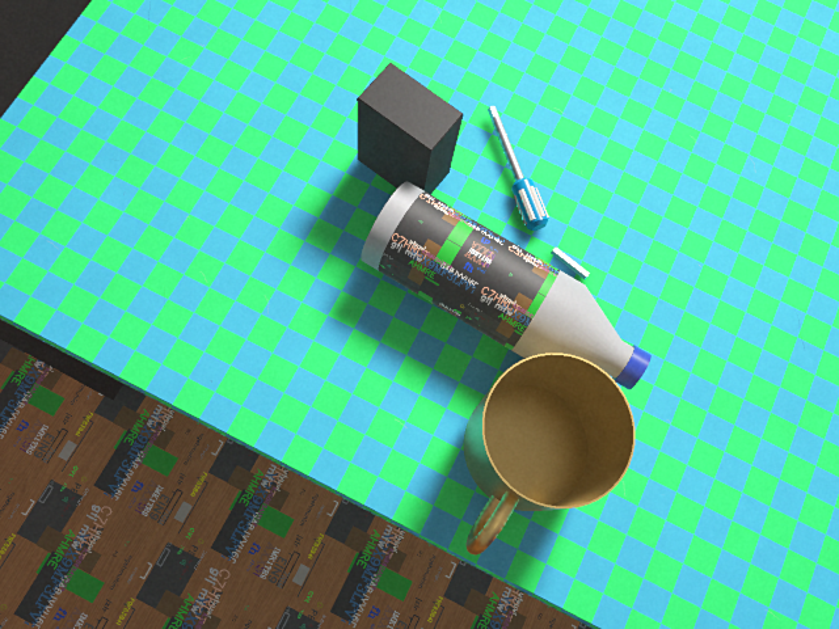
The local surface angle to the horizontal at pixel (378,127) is 90 deg.
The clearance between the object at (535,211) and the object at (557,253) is 0.7 in.
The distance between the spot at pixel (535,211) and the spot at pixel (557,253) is 1.5 in.
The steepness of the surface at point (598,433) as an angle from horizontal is 89 deg.
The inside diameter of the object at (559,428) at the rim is 3.6 in.
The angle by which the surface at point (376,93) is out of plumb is 90 deg.
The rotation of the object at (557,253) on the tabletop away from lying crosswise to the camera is 39 deg.
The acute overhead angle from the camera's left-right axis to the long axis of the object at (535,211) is 71 deg.
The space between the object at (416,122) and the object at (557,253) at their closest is 4.1 in.
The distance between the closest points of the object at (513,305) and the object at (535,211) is 1.4 in.
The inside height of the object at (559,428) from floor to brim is 3.7 in.
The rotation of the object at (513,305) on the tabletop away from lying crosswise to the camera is 31 deg.
